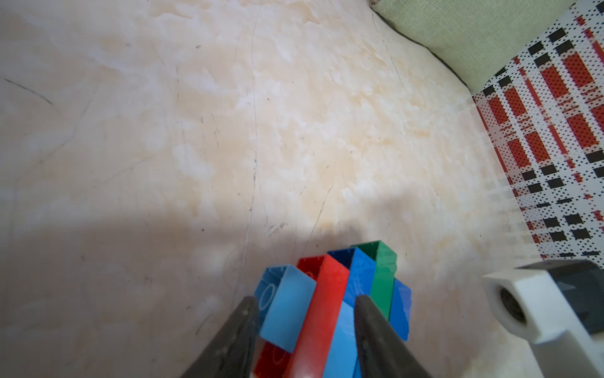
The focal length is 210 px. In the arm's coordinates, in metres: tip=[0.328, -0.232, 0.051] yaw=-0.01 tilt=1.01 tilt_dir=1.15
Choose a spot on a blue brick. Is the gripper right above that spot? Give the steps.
Blue brick: at (284, 292)
Where the gripper would land: (294, 305)
Gap right in the picture ≈ -0.006 m
Gap up in the picture ≈ 0.005 m
Picture right, in the arm's axes = (cos(yaw), sin(yaw)) = (cos(-0.01), sin(-0.01)) = (1.000, -0.010)
Picture up, in the arm's axes = (-sin(yaw), cos(yaw)) = (0.010, 1.000)
Move = gap right × picture right + gap up × picture up = -0.006 × (1.000, -0.010) + 0.005 × (0.010, 1.000) = (-0.006, 0.005) m
Target = tip + move = (0.328, -0.232) + (-0.006, 0.005) = (0.322, -0.227) m
Length of the move = √((-0.006)² + 0.005²) = 0.008 m
Lined up (within 0.02 m)? 0.008 < 0.02, so yes
